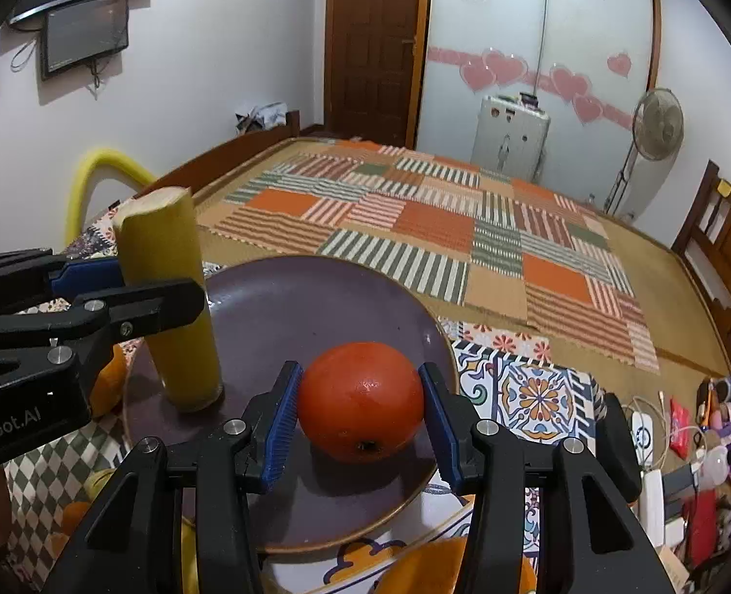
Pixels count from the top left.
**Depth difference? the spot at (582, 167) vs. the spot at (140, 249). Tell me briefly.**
Around 52.3 in, I think.

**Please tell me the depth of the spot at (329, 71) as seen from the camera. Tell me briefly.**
The camera is 80.8 in from the spot at (329, 71).

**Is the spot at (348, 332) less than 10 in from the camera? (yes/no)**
yes

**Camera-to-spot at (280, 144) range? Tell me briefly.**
Around 41.5 in.

